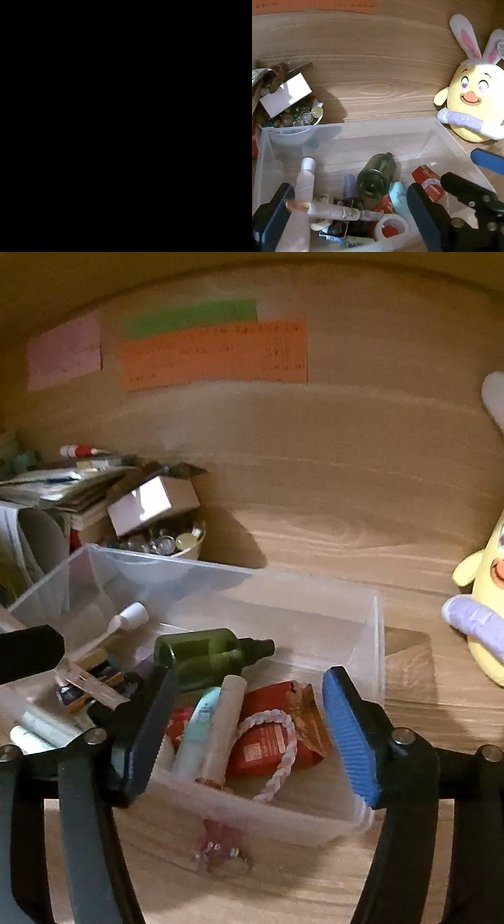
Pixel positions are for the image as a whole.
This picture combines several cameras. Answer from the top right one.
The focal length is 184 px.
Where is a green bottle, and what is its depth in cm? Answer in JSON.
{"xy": [377, 175], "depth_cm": 20.7}
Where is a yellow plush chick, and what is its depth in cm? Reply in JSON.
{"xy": [480, 100], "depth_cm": 28.6}
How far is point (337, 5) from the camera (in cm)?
24.1
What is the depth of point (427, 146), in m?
0.296
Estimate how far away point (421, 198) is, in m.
0.095
